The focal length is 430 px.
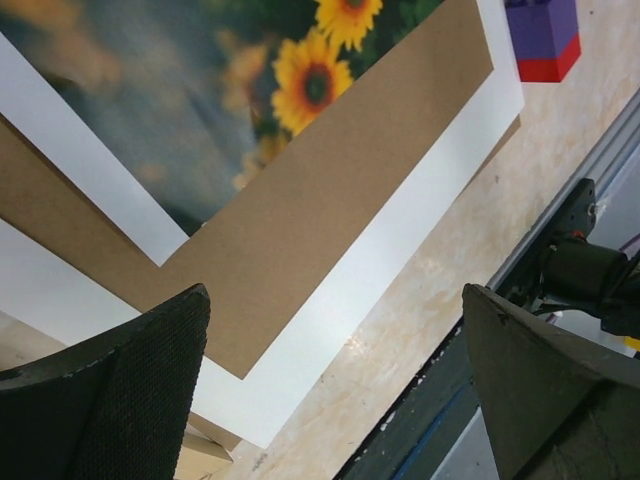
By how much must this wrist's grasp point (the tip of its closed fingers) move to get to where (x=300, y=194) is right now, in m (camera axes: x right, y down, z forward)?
(-0.015, -0.042, 0.068)

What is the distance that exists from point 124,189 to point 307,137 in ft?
0.287

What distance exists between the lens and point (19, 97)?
0.450ft

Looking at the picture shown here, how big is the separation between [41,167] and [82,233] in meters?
0.027

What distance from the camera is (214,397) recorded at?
0.220 meters

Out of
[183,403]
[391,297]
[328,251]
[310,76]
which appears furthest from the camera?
[391,297]

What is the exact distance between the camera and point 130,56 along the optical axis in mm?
154

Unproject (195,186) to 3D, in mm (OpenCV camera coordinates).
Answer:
(-51, -22, 180)

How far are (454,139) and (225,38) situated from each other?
0.554 feet

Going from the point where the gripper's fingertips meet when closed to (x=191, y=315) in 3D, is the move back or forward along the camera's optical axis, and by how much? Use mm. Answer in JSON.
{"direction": "back", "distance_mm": 20}

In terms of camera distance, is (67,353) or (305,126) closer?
(67,353)

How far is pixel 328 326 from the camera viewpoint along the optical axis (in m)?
0.258

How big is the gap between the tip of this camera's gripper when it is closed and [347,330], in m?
0.127

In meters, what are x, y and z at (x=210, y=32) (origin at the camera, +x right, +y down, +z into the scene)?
(-0.042, -0.080, 0.168)

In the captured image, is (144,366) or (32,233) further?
(32,233)

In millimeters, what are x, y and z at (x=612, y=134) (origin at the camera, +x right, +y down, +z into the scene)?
(319, -115, 454)

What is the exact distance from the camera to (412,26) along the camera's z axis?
0.231 meters

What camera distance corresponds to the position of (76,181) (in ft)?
0.496

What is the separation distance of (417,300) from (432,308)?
0.023 m

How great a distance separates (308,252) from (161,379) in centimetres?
13.1

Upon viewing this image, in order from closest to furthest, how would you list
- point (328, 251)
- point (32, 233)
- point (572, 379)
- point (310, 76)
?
point (572, 379)
point (32, 233)
point (310, 76)
point (328, 251)

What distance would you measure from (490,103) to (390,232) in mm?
121

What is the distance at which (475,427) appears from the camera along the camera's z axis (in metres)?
0.429

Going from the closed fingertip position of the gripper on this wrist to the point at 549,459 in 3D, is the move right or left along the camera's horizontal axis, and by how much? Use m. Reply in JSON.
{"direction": "right", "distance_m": 0.042}

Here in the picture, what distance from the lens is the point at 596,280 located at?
14.06 inches

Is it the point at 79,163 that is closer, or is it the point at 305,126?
the point at 79,163

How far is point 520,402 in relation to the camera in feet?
0.329
